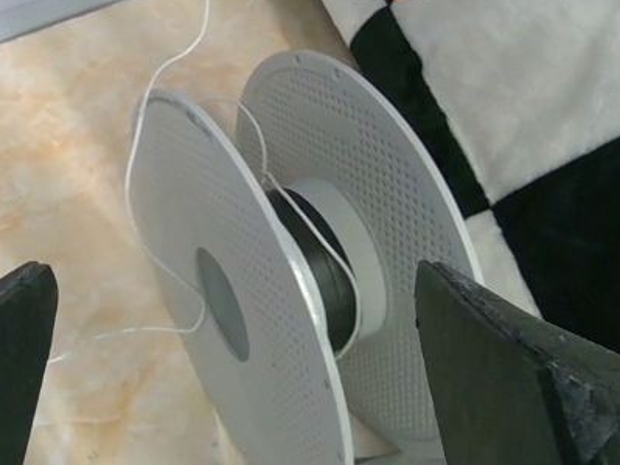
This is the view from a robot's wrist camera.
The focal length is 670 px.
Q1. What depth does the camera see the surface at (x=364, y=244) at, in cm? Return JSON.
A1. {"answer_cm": 28.9}

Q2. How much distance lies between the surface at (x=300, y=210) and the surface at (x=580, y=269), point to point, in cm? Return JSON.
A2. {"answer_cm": 15.3}

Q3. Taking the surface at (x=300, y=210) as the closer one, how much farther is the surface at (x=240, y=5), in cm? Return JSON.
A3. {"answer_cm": 20.7}

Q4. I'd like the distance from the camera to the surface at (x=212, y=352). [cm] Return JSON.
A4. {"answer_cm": 33.0}

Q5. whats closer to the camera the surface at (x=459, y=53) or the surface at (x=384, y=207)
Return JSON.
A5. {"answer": "surface at (x=384, y=207)"}

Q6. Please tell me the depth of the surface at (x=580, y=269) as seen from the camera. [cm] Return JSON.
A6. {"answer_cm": 35.0}

